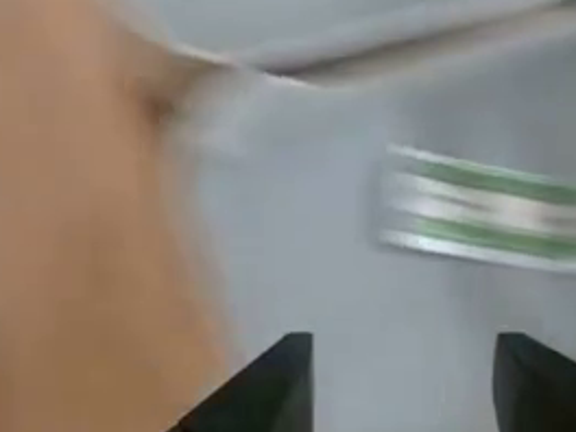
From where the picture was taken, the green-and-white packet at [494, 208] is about 24.4cm away.
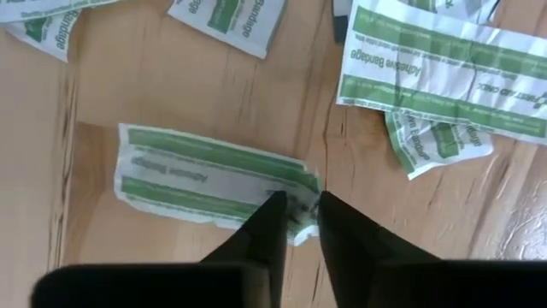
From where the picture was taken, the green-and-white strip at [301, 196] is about 9.5cm away.
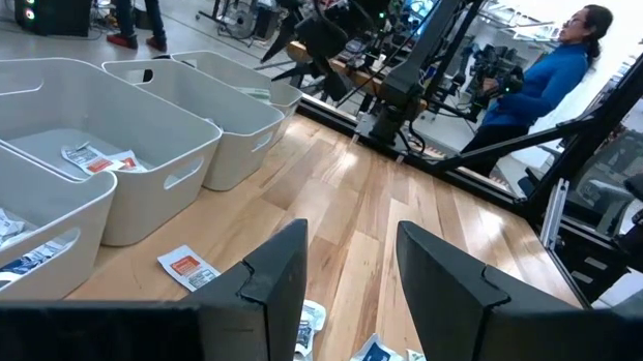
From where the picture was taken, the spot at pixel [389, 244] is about 43.9cm away.
